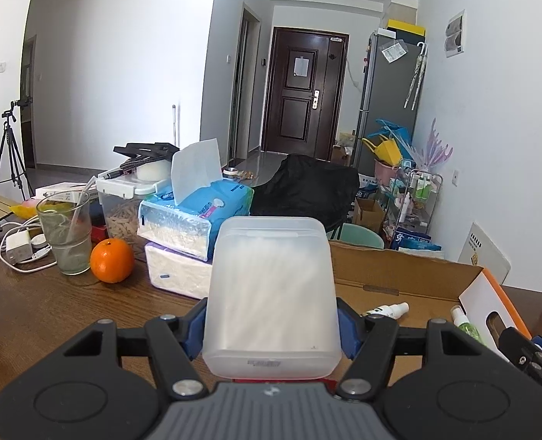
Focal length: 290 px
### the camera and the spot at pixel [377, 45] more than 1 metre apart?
yes

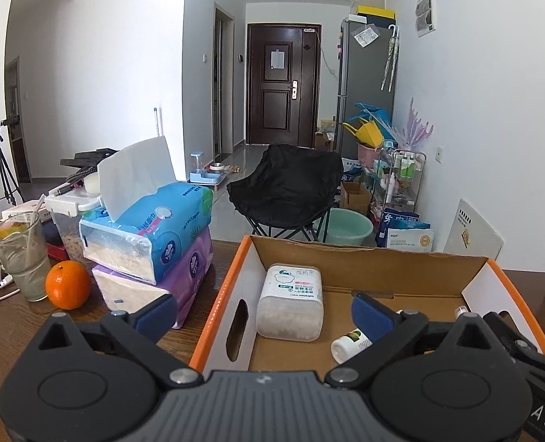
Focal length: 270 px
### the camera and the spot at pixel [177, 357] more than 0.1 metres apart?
yes

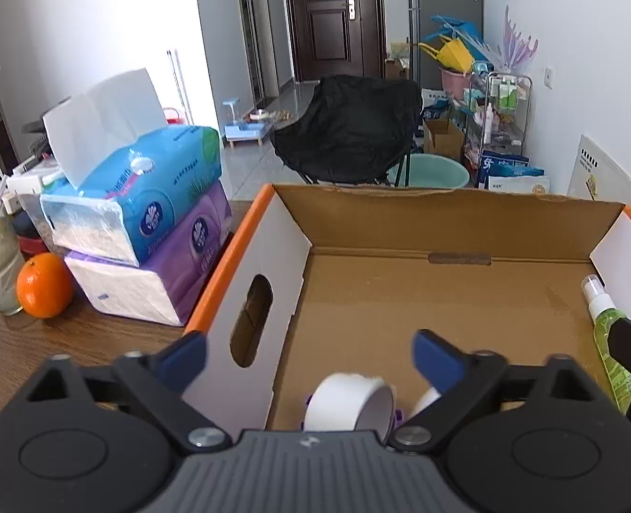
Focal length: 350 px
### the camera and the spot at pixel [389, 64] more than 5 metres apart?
no

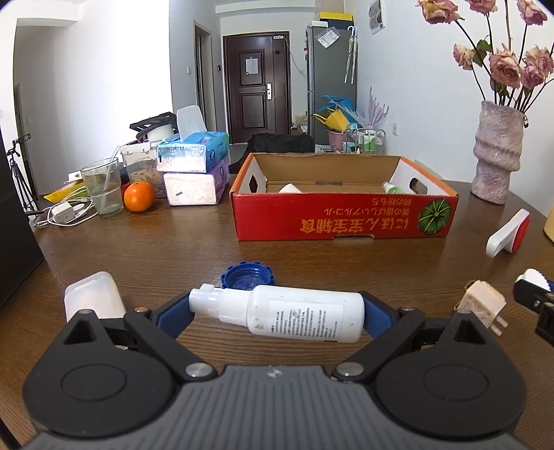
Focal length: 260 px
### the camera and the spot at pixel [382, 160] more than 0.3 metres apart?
yes

